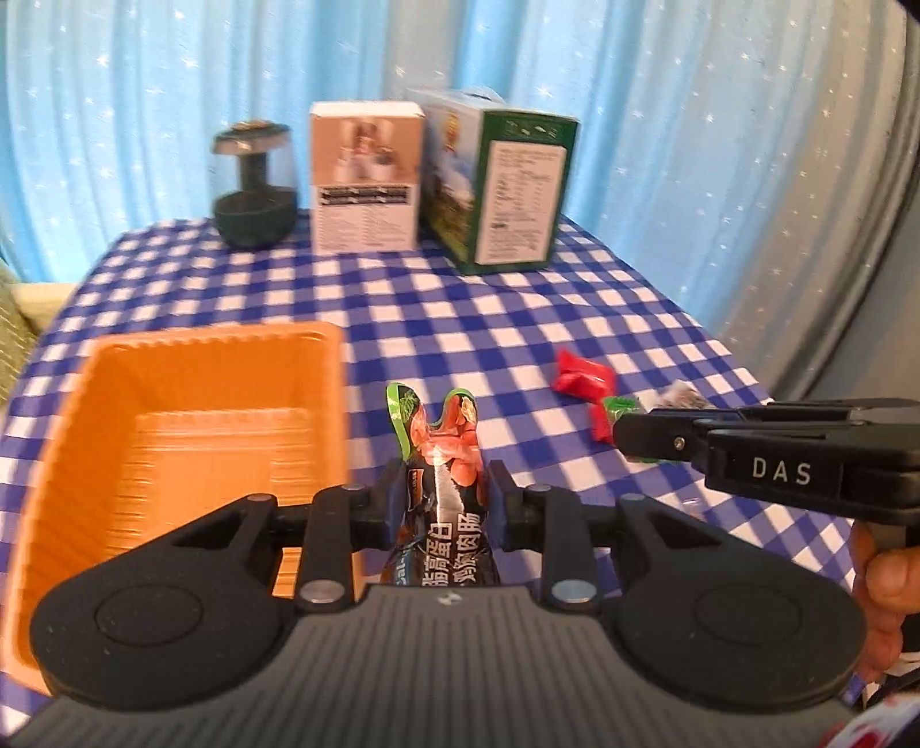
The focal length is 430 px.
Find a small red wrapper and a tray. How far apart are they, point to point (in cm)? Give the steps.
Small red wrapper: at (586, 380), depth ≈ 35.9 cm
Tray: at (173, 424), depth ≈ 29.4 cm
Offset in the image plane ≈ 34.2 cm
Depth offset = 35.9 - 29.4 = 6.5 cm
Straight-line distance = sqrt(offset in the image plane^2 + depth offset^2) = sqrt(34.2^2 + 6.5^2) = 34.8 cm
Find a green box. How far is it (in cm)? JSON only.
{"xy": [496, 164], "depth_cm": 42.5}
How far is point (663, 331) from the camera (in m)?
0.467
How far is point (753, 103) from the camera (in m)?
0.606
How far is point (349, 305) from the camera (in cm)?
43.8
